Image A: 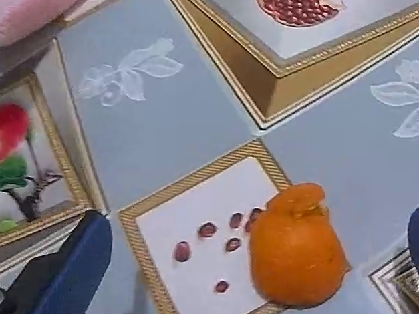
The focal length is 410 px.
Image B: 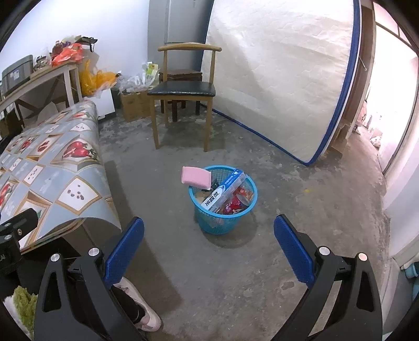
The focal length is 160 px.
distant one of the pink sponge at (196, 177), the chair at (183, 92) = chair
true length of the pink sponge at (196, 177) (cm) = 11
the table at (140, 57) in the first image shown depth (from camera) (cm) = 21
